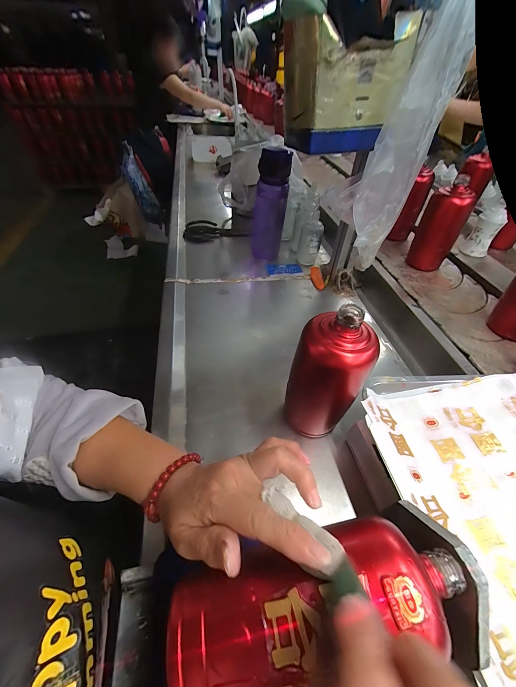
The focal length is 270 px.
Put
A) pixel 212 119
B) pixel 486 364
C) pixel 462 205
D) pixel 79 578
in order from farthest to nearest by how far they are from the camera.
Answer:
pixel 212 119
pixel 462 205
pixel 486 364
pixel 79 578

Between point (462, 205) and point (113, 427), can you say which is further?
point (462, 205)

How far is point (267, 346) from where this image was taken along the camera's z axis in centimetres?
83.1

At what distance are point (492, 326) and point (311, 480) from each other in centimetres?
51.7

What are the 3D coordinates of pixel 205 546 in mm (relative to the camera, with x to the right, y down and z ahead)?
(-34, 133, 179)

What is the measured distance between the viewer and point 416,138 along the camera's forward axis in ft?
1.17

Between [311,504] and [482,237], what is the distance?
2.532ft

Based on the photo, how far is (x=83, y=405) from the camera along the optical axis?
27.9cm

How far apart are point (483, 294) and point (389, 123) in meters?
0.45

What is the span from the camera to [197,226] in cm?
80.4

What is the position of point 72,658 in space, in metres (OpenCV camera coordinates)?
(-0.111, 0.189, 0.164)

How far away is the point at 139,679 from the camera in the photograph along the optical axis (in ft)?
0.68

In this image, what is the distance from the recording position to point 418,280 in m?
0.61

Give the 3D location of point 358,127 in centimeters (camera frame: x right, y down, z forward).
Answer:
(14.2, -30.7, 39.0)

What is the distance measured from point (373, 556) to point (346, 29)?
604 millimetres

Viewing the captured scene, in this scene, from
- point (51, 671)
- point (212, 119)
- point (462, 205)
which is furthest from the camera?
point (212, 119)

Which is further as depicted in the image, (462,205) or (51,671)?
(462,205)

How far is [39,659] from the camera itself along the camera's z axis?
0.503ft

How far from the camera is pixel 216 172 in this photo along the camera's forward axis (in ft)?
3.90

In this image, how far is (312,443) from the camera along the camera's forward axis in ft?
1.22

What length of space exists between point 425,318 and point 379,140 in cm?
33.0

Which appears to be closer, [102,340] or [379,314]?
[379,314]

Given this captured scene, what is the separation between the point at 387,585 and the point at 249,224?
0.81 m
